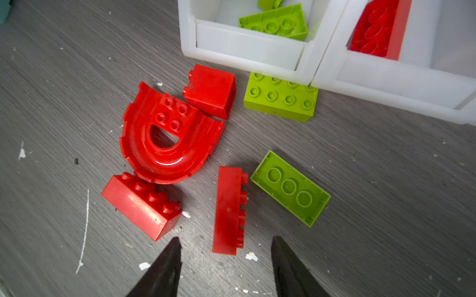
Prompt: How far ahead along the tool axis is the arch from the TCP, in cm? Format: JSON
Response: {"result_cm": 7.9}

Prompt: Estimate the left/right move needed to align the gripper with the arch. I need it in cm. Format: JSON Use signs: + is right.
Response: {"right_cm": -5.6}

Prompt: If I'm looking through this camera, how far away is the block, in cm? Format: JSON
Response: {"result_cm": 14.7}

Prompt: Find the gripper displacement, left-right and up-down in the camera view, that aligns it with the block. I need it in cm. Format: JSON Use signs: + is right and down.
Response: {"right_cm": -1.4, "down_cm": -6.4}

